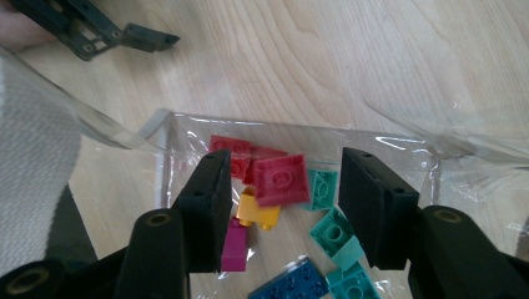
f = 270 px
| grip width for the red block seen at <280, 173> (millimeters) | 39 |
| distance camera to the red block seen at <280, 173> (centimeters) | 20.1 |
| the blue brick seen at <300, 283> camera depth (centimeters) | 22.6 |
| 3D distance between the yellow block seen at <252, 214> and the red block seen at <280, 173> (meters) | 0.037 |
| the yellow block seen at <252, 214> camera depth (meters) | 0.204 |
